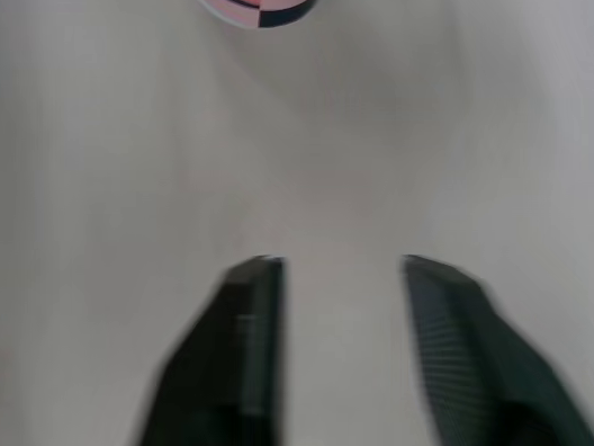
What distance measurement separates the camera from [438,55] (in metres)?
0.236

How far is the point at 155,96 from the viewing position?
0.686 feet

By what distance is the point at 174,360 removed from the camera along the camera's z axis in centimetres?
6.3

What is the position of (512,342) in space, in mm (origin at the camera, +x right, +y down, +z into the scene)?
(32, 18, 65)

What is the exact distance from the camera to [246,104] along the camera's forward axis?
0.215 metres

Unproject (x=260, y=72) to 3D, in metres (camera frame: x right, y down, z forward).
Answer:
(-0.018, -0.074, 0.217)

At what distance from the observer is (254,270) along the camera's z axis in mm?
79

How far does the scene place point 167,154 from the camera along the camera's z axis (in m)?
0.207

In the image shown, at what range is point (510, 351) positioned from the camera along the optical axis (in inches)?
2.52

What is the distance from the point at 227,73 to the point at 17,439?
0.188m

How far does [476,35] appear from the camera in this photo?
0.794 ft

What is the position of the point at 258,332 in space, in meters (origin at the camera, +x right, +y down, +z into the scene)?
(-0.006, 0.016, 0.066)

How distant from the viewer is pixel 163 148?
20.7 cm
